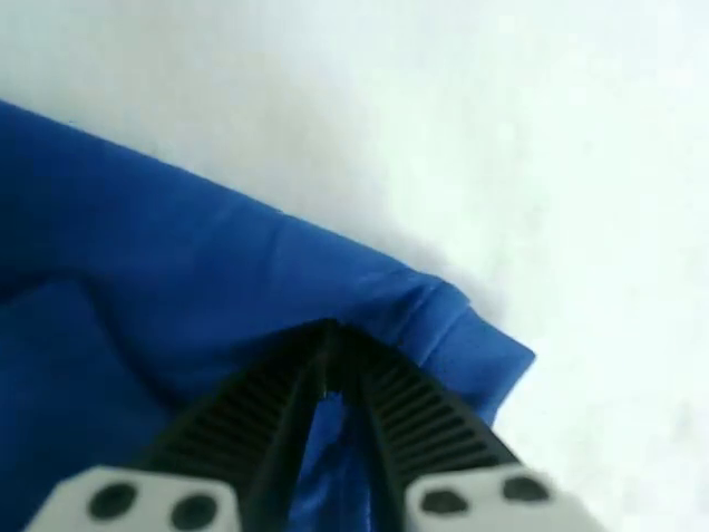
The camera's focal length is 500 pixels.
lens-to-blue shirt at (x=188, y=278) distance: 12.2 cm
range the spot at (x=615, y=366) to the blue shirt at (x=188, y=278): 10.6 cm
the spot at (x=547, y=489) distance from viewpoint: 7.5 cm
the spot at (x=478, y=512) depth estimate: 7.1 cm
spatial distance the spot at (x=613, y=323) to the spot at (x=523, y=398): 2.8 cm
